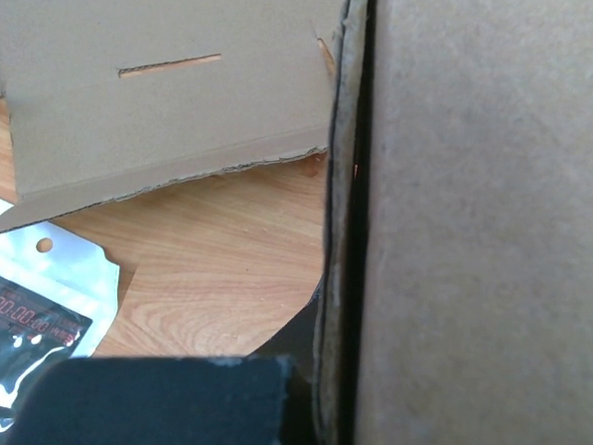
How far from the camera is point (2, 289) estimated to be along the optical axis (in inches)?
8.94

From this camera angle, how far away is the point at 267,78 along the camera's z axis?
26.3 centimetres

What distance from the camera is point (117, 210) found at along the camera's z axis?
0.795ft

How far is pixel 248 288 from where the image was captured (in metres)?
0.229

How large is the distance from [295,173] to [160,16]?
13.2cm

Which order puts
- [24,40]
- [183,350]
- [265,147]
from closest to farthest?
1. [183,350]
2. [265,147]
3. [24,40]

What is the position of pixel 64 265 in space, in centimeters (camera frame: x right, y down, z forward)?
(-11.5, 2.2, 23.1)

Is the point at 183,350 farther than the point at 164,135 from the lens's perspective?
No

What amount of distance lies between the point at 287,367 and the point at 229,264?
0.664 ft

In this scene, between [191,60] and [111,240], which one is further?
[191,60]

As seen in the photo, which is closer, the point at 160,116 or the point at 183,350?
the point at 183,350

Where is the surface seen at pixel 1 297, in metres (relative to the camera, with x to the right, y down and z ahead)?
(-0.141, 0.036, 0.226)

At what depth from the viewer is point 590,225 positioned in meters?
0.047

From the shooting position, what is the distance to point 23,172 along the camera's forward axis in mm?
245

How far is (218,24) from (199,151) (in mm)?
87

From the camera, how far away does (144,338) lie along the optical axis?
223 millimetres

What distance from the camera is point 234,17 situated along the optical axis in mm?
276

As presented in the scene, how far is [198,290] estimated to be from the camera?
0.752 ft

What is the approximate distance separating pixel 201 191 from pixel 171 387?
0.715 ft

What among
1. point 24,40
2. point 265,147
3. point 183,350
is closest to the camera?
point 183,350

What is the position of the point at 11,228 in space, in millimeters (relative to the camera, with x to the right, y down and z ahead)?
(-114, 3, 188)

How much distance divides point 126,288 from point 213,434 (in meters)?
0.215

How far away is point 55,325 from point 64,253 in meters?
0.036
